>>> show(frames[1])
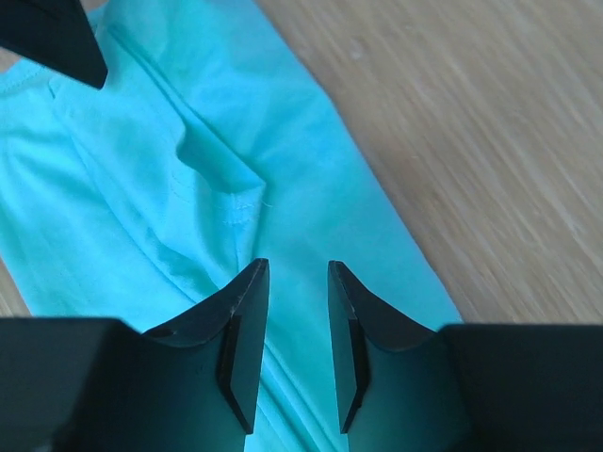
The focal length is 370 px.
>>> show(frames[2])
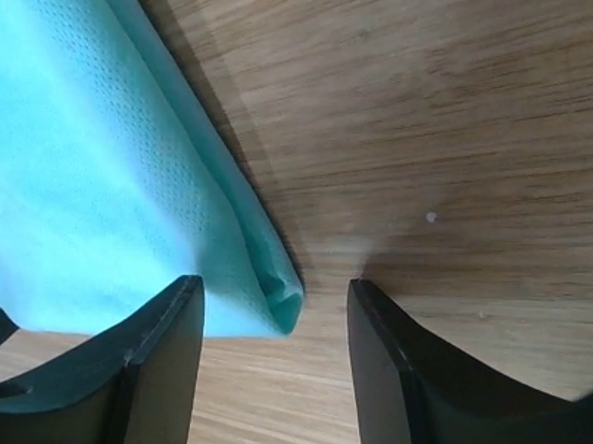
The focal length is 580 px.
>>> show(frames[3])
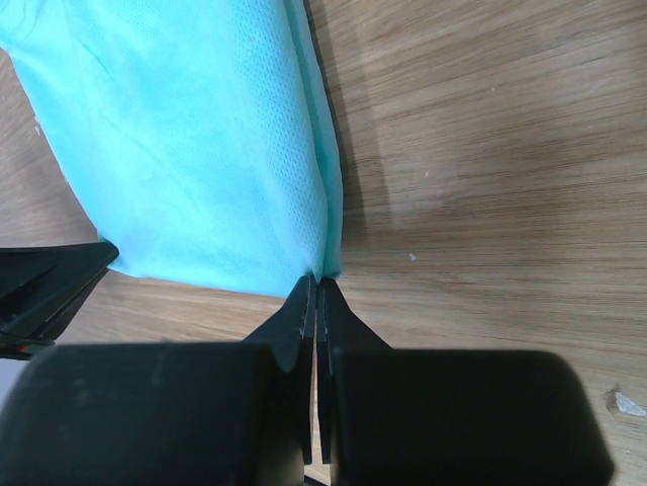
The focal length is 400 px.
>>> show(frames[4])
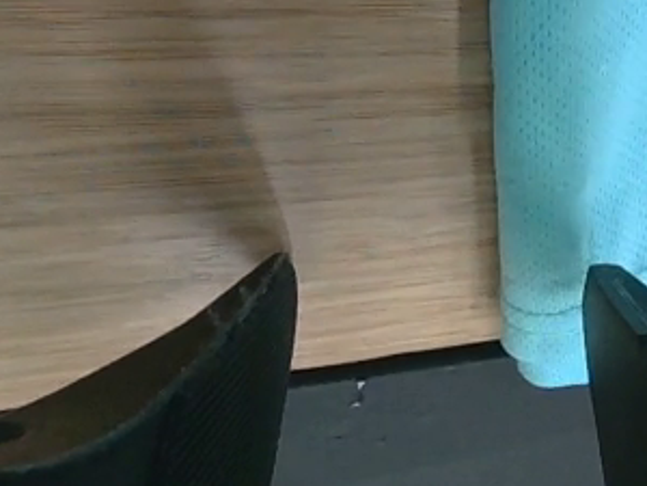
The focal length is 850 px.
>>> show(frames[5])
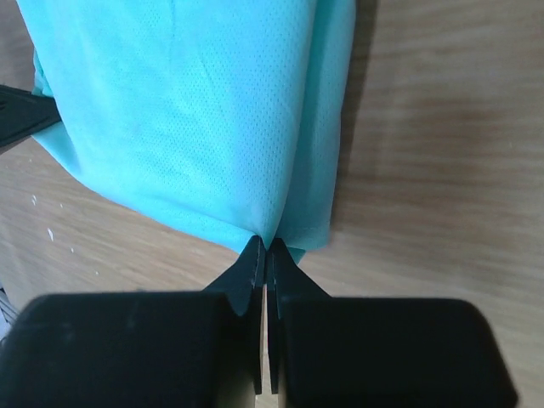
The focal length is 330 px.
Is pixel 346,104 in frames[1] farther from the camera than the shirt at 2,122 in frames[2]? Yes.
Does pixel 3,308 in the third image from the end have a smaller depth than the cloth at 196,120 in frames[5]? No.
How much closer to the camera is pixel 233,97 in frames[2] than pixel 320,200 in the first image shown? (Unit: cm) 6.0
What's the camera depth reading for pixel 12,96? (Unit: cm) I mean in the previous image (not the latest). 12.0
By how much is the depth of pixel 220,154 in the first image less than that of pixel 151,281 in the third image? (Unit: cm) 8.4
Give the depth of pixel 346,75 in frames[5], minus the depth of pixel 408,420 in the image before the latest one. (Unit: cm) -6.3
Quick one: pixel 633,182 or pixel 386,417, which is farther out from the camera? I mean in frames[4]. pixel 386,417
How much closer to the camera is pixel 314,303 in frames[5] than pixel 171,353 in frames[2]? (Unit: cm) 7.3
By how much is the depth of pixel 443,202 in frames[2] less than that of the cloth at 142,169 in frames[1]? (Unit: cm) 7.9
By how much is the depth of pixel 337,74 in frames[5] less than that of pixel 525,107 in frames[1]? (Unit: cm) 7.4
